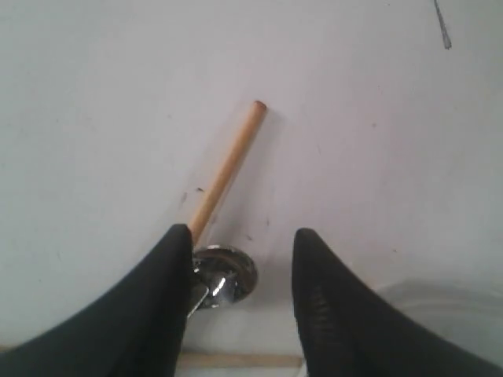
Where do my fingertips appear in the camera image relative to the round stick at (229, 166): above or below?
below
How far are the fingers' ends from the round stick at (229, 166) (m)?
0.066
